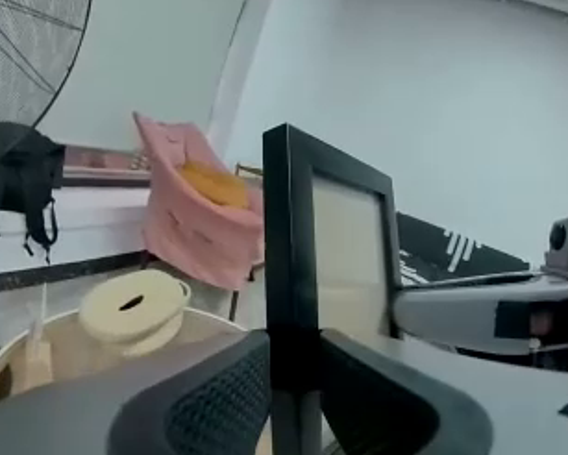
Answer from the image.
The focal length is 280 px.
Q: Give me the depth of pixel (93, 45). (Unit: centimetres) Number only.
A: 99.8
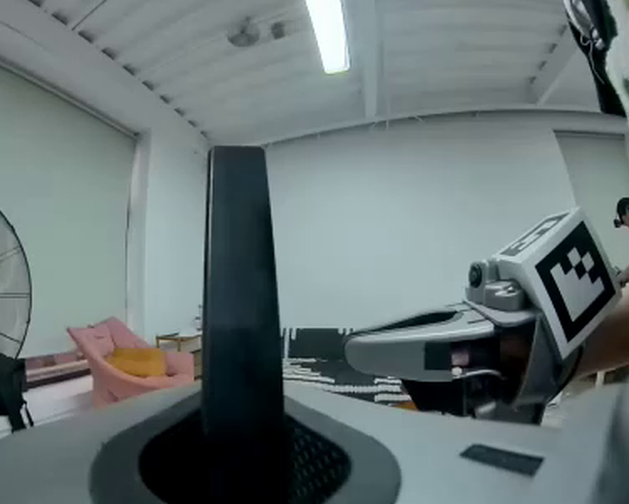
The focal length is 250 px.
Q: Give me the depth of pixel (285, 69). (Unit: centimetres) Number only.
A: 196.6
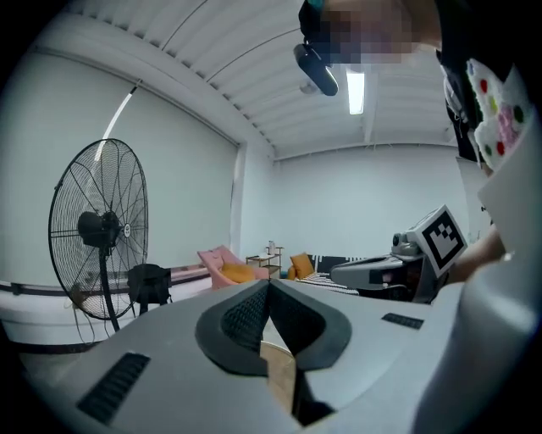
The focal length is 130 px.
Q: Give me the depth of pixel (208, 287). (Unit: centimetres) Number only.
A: 132.6
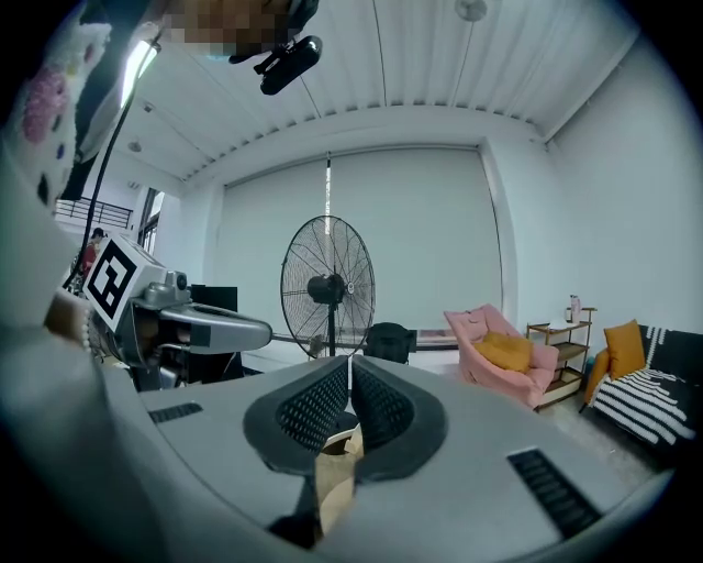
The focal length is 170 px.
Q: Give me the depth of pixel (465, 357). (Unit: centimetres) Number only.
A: 86.6
